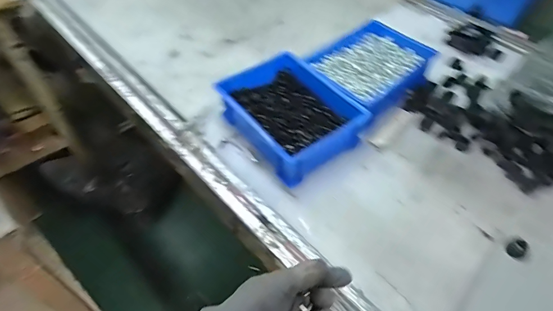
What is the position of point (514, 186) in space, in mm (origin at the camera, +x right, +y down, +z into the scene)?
(327, 43, 495)

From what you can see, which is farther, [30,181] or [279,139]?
[30,181]

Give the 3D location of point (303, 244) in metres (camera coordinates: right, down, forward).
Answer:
(0.034, 0.109, 0.461)

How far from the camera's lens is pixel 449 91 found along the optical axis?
617 mm

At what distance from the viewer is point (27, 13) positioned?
35.99 inches

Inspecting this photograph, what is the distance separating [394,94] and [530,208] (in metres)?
0.24

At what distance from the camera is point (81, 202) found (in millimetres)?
1346

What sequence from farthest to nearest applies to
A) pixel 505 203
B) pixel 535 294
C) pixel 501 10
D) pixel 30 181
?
pixel 30 181 → pixel 501 10 → pixel 505 203 → pixel 535 294

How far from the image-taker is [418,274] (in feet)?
1.41

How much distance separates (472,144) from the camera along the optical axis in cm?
54.4

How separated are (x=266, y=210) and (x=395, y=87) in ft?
0.90

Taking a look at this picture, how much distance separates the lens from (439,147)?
55.1cm

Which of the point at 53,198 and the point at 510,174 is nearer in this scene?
the point at 510,174

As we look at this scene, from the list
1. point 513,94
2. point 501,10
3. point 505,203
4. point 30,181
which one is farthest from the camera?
point 30,181

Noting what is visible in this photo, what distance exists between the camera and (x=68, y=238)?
1.39 metres

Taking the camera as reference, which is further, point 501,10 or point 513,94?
point 501,10

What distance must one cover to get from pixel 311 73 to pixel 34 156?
0.99 metres

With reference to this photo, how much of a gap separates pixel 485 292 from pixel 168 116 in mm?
505

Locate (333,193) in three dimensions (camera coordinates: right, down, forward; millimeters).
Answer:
(78, 52, 506)

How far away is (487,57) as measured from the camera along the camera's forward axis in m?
0.69

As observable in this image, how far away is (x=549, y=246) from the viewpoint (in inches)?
17.05

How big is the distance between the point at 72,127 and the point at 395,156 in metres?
1.09

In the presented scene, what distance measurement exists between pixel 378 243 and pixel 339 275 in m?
0.11
